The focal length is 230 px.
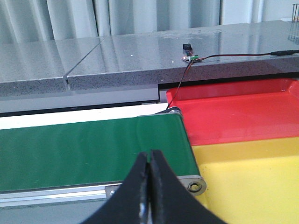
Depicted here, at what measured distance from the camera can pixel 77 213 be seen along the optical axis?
11.43 inches

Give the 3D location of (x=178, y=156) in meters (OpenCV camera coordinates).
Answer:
(0.039, 0.064, 0.296)

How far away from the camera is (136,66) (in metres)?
0.59

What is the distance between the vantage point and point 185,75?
0.56m

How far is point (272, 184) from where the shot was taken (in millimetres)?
326

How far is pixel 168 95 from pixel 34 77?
33.6 centimetres

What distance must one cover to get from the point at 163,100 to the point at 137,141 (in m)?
0.29

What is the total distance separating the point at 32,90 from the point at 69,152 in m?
0.32

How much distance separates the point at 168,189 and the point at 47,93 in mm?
562

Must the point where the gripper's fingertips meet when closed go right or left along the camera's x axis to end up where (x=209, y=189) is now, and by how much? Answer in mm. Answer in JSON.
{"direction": "right", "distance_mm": 85}

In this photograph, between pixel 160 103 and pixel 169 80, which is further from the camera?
pixel 160 103

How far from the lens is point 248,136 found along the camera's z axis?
0.43m

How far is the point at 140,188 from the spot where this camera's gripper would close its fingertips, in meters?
0.04

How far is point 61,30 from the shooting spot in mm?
1166

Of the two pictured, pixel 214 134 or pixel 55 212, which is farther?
pixel 214 134

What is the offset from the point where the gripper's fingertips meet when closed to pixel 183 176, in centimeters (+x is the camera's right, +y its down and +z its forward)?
(3.8, 4.8, 14.7)

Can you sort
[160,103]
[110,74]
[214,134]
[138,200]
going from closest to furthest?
1. [138,200]
2. [214,134]
3. [110,74]
4. [160,103]

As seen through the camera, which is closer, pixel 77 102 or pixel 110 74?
pixel 110 74

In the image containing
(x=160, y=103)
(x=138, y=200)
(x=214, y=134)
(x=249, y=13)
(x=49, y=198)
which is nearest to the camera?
(x=138, y=200)

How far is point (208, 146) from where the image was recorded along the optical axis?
372 mm

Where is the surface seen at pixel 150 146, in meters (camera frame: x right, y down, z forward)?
(0.003, 0.055, 0.323)

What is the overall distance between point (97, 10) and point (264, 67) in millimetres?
852

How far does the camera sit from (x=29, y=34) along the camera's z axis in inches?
47.28

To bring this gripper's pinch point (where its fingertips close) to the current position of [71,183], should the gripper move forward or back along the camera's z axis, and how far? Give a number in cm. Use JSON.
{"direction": "forward", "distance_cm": 15.7}

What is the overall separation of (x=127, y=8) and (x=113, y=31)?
0.454ft

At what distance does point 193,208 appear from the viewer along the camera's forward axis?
2.64 inches

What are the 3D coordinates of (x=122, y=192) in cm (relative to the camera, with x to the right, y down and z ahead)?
(-0.8, 2.9, 7.7)
